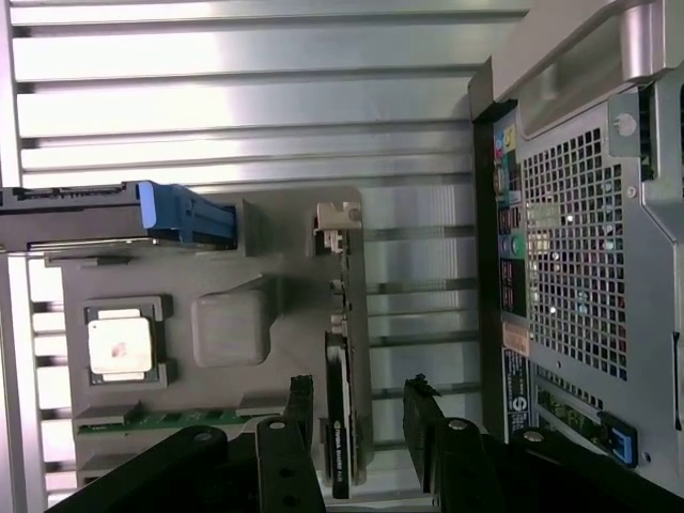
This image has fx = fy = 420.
**Question:** What's the camera depth reading for the spot at pixel 139,184?
**Answer:** 14.4 centimeters

**Question:** What's the as-the-crow-flies distance from the spot at pixel 265,185 to the spot at pixel 503,213?
**Answer:** 17.0 centimeters

**Question:** Estimate the camera's range to the spot at pixel 265,185.
**Answer:** 31.2 centimeters

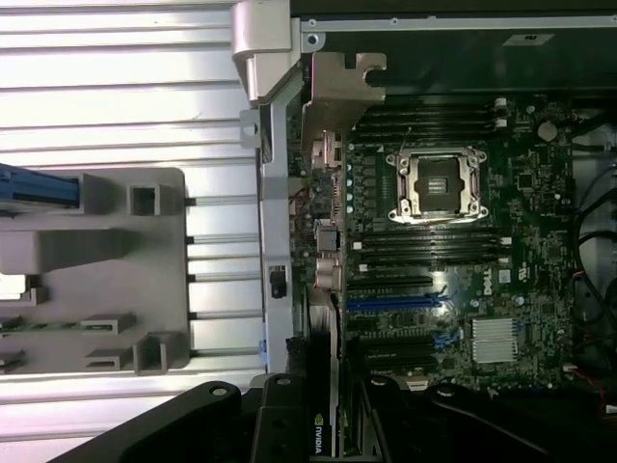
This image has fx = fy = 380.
**Question:** What's the camera depth reading for the spot at pixel 119,98?
**Answer:** 38.9 centimeters

**Question:** What's the as-the-crow-flies distance from the spot at pixel 573,244 to the spot at pixel 119,98?
**Answer:** 48.9 centimeters

**Question:** Estimate the camera's range to the spot at pixel 573,244.
**Answer:** 38.2 centimeters

